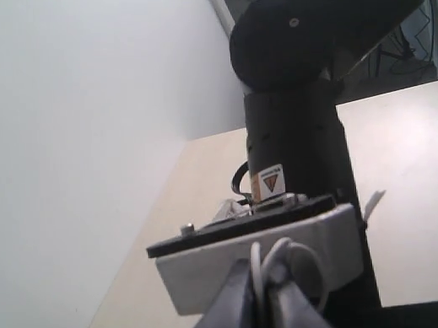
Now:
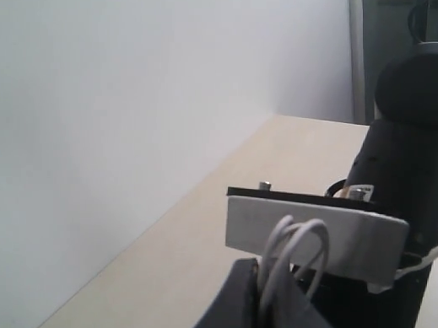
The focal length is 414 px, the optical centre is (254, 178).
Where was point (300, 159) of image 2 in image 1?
[226, 175]
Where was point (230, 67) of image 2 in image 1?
[123, 114]
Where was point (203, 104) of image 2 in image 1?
[109, 160]
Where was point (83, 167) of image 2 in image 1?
[0, 274]
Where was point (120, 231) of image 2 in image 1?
[70, 322]
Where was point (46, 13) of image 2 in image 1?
out of view
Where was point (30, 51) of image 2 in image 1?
out of view
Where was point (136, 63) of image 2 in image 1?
[18, 147]
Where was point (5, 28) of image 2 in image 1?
out of view
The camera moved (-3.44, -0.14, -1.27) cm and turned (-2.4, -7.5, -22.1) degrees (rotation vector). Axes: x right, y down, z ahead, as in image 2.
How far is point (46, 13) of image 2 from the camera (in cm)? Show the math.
Match in image 1: out of view, so can't triangulate
Depth by eye ≈ 60.2 cm
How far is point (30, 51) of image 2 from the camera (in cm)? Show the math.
Match in image 1: out of view, so can't triangulate
Depth by eye ≈ 59.4 cm
